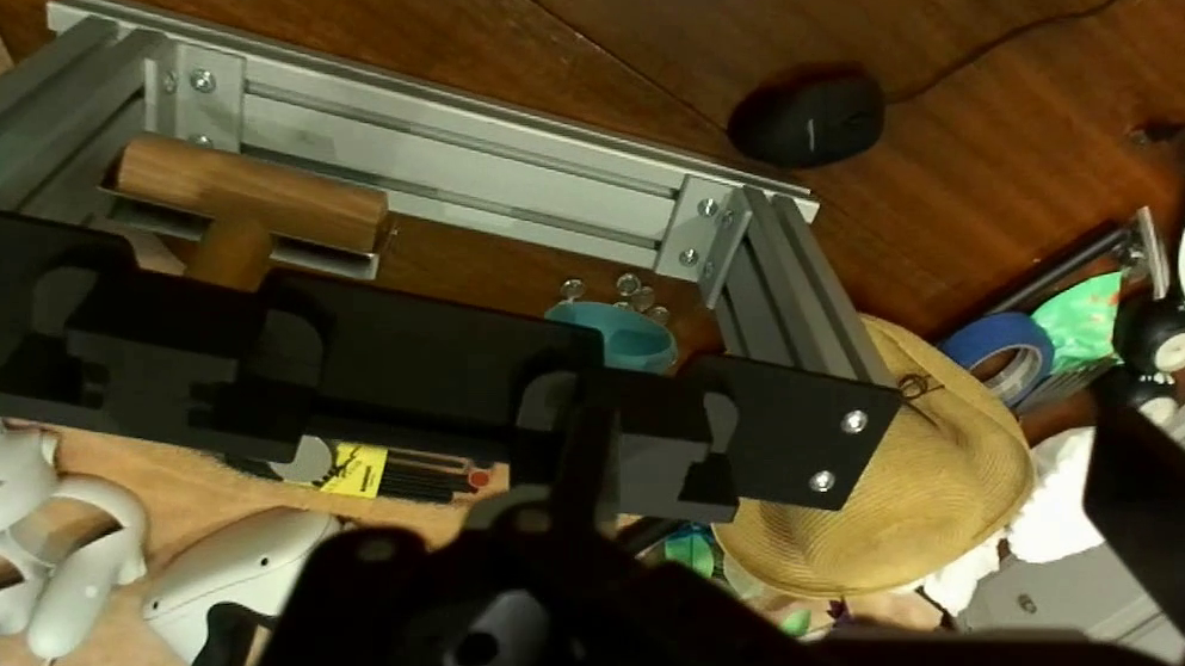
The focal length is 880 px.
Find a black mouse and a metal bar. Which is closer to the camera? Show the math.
Black mouse: pixel (807, 121), depth ≈ 59.2 cm
Metal bar: pixel (839, 312), depth ≈ 48.5 cm
Compare the depths: 48.5 < 59.2
Answer: metal bar
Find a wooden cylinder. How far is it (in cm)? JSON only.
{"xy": [214, 183], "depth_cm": 41.5}
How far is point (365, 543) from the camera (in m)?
0.105
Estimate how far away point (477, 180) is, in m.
0.569
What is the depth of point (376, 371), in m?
0.373
